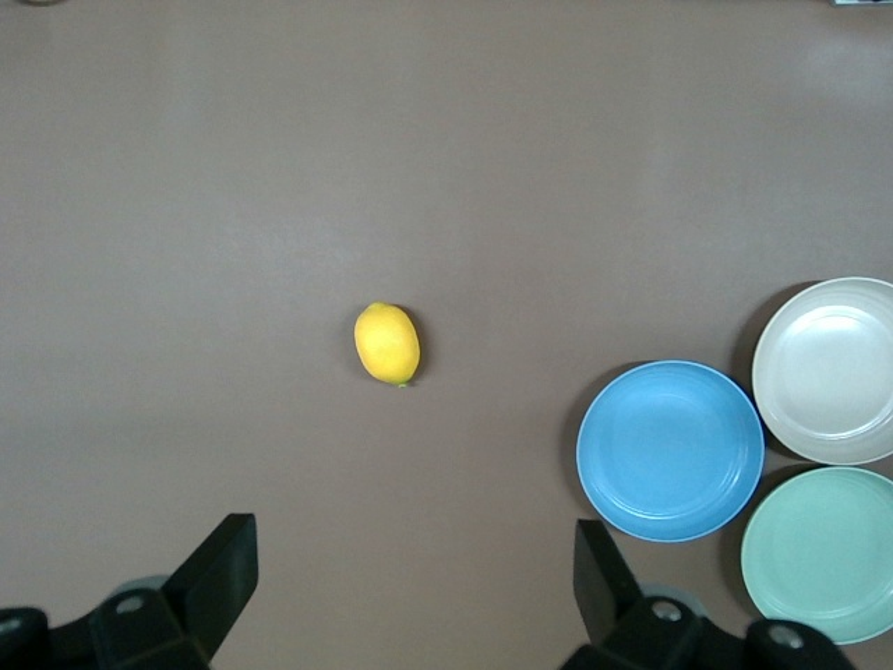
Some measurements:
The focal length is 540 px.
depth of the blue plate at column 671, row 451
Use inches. around 23 in
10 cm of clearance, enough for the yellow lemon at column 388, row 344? yes
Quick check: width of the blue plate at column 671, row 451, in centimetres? around 20 cm
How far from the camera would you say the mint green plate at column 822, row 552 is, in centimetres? around 58 cm
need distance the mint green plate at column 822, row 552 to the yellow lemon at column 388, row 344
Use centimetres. around 52 cm
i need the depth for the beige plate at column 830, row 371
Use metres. around 0.57 m
